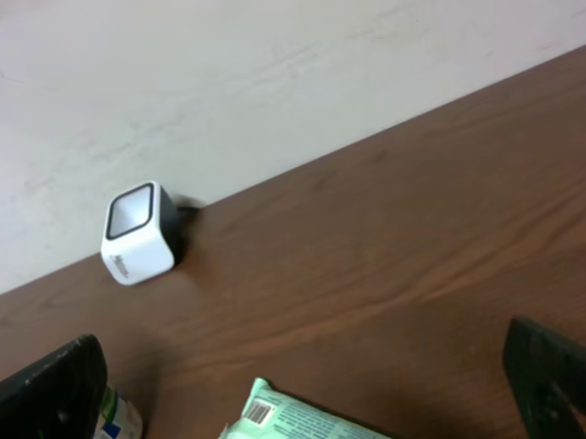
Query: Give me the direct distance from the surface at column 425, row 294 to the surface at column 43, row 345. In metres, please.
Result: Approximately 0.466 m.
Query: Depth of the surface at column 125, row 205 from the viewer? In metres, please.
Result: It's 0.540 m away.
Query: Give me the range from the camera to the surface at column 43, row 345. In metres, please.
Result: Approximately 0.494 m.
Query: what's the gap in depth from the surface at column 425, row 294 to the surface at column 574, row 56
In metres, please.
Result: Approximately 0.219 m.
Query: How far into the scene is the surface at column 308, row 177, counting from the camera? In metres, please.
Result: Approximately 0.563 m.
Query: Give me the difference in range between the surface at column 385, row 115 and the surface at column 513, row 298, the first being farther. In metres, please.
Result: It's 0.302 m deeper.
